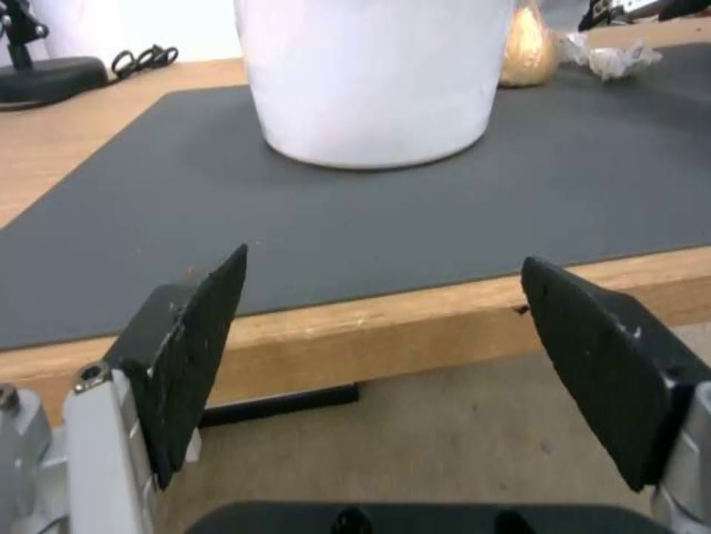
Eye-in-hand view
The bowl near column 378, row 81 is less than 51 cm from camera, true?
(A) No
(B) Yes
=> B
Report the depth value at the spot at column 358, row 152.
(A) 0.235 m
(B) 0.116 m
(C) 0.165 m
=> A
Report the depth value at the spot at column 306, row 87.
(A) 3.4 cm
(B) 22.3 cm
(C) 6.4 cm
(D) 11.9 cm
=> B
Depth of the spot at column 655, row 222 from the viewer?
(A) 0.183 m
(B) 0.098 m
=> A
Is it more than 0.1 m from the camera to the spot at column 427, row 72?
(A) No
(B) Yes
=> B
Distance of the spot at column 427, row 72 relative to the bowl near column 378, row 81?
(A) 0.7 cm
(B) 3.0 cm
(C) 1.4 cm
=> B
